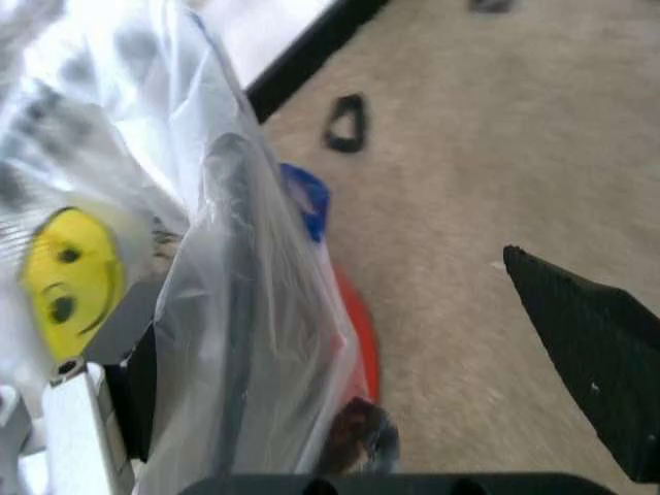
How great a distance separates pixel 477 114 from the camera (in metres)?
0.352

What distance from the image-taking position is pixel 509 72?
0.346m

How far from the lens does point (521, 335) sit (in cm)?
29.2

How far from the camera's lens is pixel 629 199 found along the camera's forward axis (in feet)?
0.916

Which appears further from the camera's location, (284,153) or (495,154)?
(284,153)

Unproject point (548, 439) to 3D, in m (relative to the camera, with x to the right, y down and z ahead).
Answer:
(0.179, 0.116, 0.268)

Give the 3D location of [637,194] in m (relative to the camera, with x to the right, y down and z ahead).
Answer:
(0.260, -0.033, 0.277)

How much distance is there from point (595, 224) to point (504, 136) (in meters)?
0.099

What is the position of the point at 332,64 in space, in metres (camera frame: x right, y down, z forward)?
(0.008, -0.184, 0.448)

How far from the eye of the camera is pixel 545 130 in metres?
0.319

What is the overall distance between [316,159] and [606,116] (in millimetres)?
297

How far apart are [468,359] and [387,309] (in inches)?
3.35

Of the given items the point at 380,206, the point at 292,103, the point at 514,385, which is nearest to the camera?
the point at 514,385

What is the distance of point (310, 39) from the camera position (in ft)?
1.396

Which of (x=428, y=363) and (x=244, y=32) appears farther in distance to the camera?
(x=244, y=32)

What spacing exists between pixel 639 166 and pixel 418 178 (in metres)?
0.186

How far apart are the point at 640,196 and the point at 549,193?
6.4 cm

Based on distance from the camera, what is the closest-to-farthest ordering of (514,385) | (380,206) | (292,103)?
(514,385) → (380,206) → (292,103)

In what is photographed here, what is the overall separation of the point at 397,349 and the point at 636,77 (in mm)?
281

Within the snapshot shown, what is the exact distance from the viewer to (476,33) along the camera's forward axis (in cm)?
37.1

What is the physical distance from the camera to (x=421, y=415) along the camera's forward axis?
0.313 metres

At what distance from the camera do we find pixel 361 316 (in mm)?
356

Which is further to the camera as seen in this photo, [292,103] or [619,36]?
[292,103]
